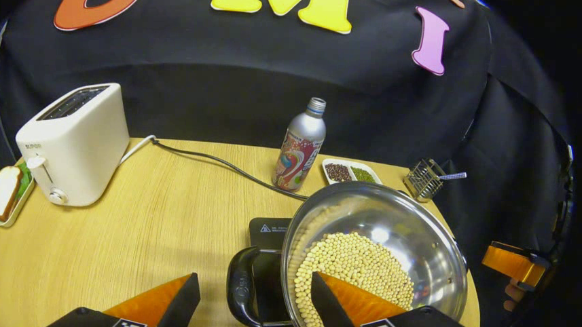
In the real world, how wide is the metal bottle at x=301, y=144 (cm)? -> Just about 5.7cm.
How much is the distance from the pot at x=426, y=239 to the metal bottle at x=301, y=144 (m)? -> It's about 0.243m.
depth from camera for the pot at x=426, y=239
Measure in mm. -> It's about 234mm away.
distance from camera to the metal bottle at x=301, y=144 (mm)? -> 311mm, roughly.
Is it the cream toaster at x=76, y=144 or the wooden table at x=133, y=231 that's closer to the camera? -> The cream toaster.
